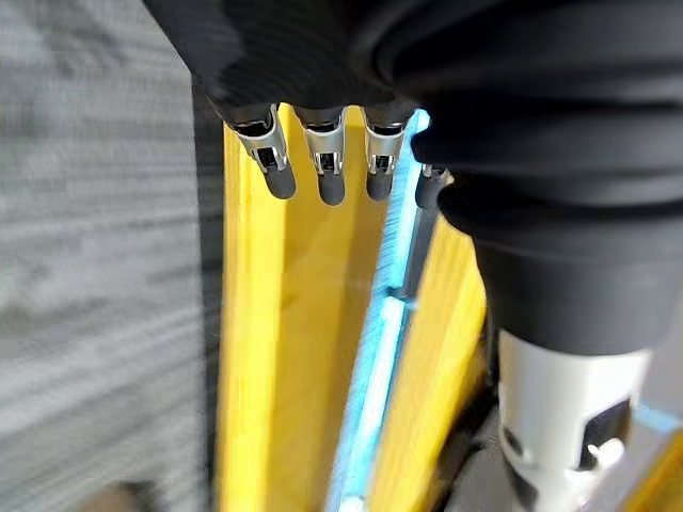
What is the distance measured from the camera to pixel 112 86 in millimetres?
404

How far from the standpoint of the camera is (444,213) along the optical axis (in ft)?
0.238

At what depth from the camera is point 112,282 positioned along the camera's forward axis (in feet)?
1.576

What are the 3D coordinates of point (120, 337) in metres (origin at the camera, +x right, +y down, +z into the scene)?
(-0.351, 0.096, 0.515)

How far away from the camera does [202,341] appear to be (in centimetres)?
63.0

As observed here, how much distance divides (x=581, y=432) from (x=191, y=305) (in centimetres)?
60.6

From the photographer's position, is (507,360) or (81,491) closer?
(507,360)

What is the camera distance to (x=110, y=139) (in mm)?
420

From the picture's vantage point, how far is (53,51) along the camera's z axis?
0.356 m

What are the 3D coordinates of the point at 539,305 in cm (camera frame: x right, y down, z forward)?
(3.7, 0.6, 6.5)

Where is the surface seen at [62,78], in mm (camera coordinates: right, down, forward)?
(-318, -219, 369)

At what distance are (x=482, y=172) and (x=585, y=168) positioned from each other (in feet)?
0.050

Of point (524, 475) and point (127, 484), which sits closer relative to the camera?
point (524, 475)

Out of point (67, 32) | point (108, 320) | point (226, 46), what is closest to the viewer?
point (226, 46)

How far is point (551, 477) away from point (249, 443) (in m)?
0.623

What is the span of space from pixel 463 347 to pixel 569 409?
0.661ft

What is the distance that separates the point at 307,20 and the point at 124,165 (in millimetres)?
485

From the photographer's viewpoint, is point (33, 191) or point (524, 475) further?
point (33, 191)

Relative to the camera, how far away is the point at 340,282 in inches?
24.81

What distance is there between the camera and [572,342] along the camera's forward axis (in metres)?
0.065

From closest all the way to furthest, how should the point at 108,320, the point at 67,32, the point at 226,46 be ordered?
the point at 226,46 → the point at 67,32 → the point at 108,320

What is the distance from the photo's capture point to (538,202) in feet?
0.183
